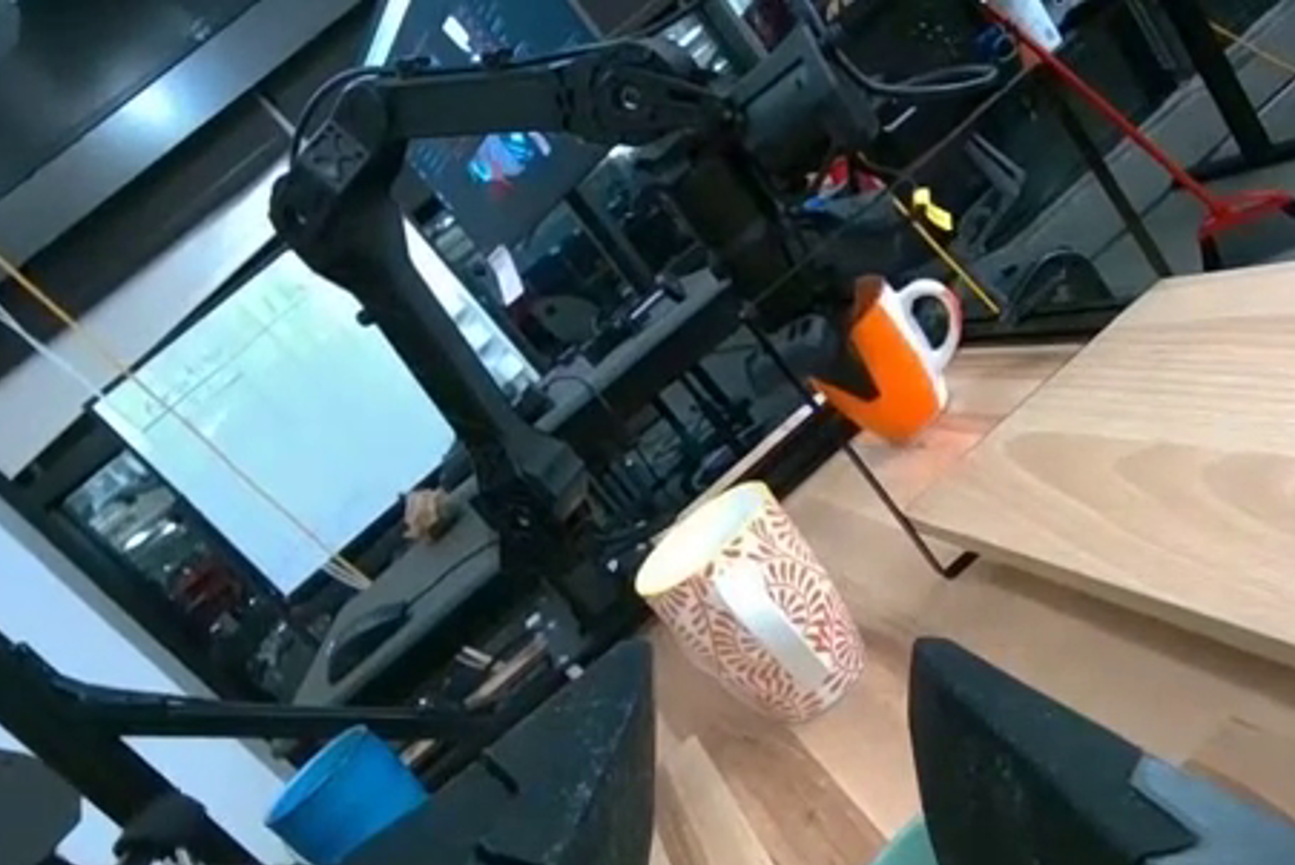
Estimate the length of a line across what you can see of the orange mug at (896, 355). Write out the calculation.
Actual span ≈ 11.9 cm
Opposite edges: (865, 429), (929, 279)
Span in the image = √((929 - 865)² + (429 - 279)²) = 163 px
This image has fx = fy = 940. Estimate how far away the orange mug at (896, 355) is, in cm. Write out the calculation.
Distance = focal length · actual span / span in the image = 940 · 11.9 / 163 = 68.6 cm
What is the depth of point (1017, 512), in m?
0.412
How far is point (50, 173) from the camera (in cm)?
311.0
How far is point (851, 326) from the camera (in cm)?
63.6
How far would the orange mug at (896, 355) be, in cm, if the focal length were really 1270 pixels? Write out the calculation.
Distance = focal length · actual span / span in the image = 1270 · 11.9 / 163 = 92.7 cm
